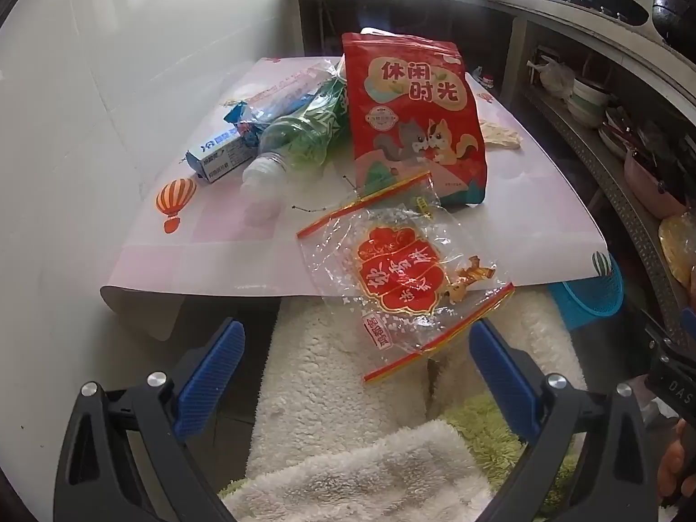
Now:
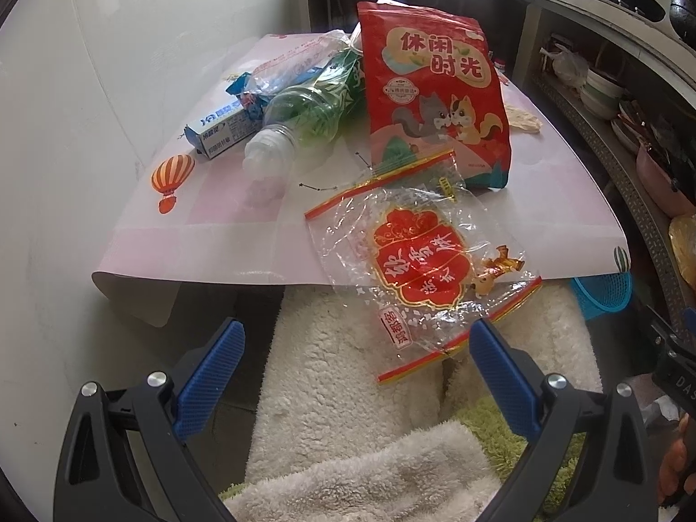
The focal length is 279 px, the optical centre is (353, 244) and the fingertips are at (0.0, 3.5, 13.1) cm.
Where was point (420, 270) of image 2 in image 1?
[399, 281]
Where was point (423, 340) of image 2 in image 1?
[403, 342]
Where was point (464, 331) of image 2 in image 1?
[441, 334]
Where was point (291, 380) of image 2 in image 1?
[287, 382]
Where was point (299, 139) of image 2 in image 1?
[291, 165]
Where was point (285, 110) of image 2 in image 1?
[278, 139]
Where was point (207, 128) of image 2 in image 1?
[207, 154]
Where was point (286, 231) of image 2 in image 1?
[281, 248]
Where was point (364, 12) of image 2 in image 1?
[348, 43]
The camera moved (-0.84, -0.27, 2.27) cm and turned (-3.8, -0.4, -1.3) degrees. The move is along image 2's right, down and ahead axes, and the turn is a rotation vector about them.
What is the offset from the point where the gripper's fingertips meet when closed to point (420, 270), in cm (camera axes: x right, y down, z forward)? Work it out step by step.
In image 1: (399, 281)
Lens distortion: small
Corrected for the turn = (399, 281) rotated by (3.8, 0.4, 1.3) degrees = (400, 263)
Disparity in x = 400 − 420 = -20 px
Pixels from centre = 400 − 353 = 47 px
Depth = (focal length × move right − pixels from centre × move ahead) / disparity = (279 × (-0.84) − 47 × 2.27) / (-20) = (-234.36 − 106.69) / (-20) = -341.05 / (-20) = 17.1 cm
Right of the camera = (x − centre x) × depth / focal length = (420 − 353) × 17.1 / 279 = 4.1 cm
Down from the camera = (y − centre y) × depth / focal length = (270 − 244) × 17.1 / 279 = 1.6 cm
From the fingertips = (right, down, depth) − fingertips = (4.1, 1.6, 17.1) − (0.0, 3.5, 13.1) = (4.1, -1.9, 4.0) cm
Is that point where the fingertips would close? no
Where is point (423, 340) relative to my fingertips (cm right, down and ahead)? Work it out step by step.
In image 1: (403, 342)
Lens distortion: too large to triangulate
Depth by eye ≈ 14.9 cm
Right of the camera ≈ 4.0 cm
Down from the camera ≈ 5.5 cm
From the fingertips = (right, down, depth) − fingertips = (4.0, 5.5, 14.9) − (0.0, 3.5, 13.1) = (4.0, 2.0, 1.8) cm
Is that point where the fingertips would close? no
